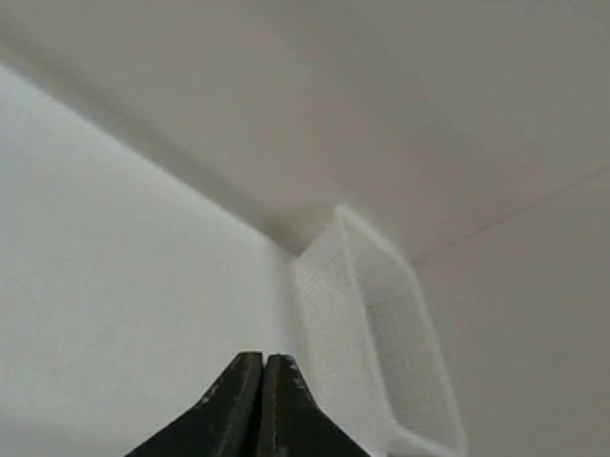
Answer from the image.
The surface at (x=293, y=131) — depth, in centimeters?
82.7 centimeters

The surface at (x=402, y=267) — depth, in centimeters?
107.4 centimeters

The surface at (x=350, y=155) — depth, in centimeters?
87.6 centimeters

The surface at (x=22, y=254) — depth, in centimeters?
54.6 centimeters

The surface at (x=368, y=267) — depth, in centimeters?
105.8 centimeters

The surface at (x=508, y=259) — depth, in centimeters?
100.3 centimeters

